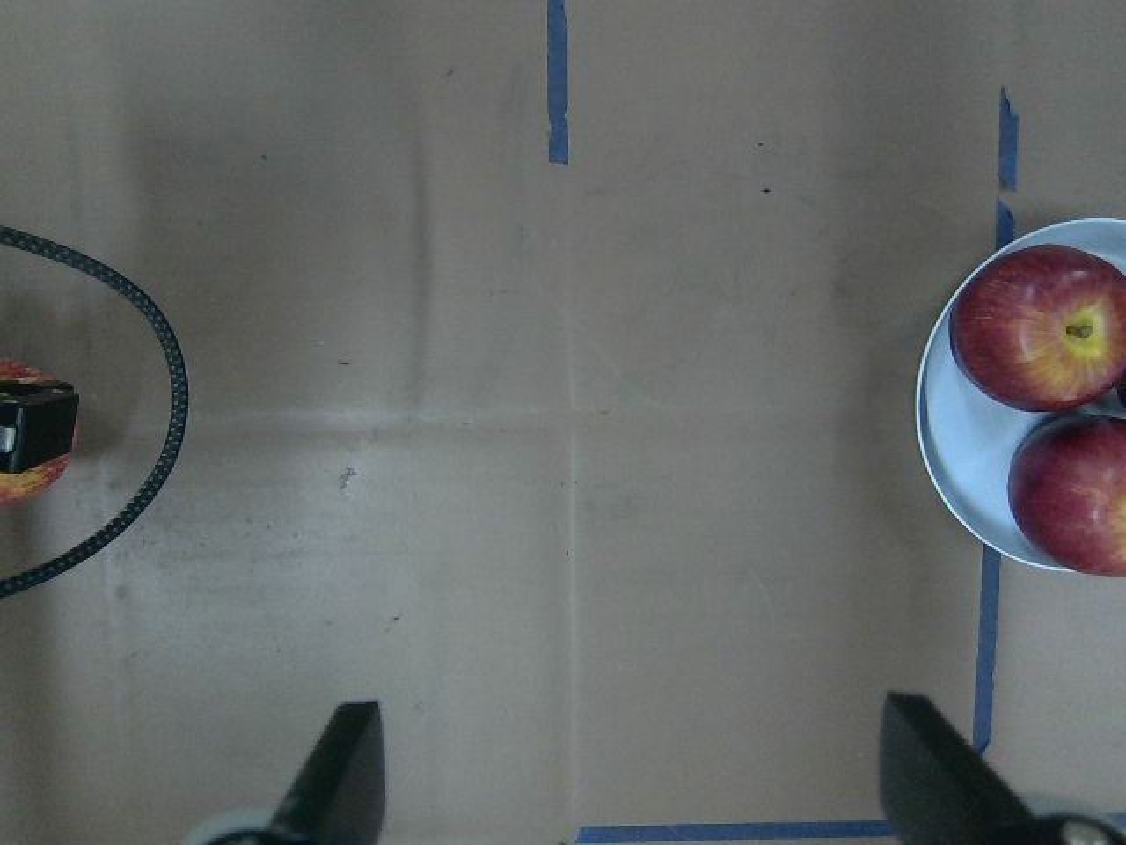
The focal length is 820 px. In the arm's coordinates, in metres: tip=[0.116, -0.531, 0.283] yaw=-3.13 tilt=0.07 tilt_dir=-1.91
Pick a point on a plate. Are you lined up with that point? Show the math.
Plate: at (972, 435)
Going straight down, the gripper lands at: (582, 511)
Gap right in the image ≈ 0.207 m
Gap up in the image ≈ 0.037 m
Image right, in the arm's axes = (cos(yaw), sin(yaw)) = (cos(-3.13), sin(-3.13)) = (-1.000, -0.012)
Image up, in the arm's axes = (-sin(yaw), cos(yaw)) = (0.012, -1.000)
Move = gap right × image right + gap up × image up = 0.207 × (-1.000, -0.012) + 0.037 × (0.012, -1.000) = (-0.207, -0.039) m
Target = tip + move = (0.116, -0.531) + (-0.207, -0.039) = (-0.091, -0.570) m
Distance to move = √((-0.207)² + (-0.039)²) = 0.211 m
Lined up (within 0.02 m)? 0.211 ≥ 0.02, so no
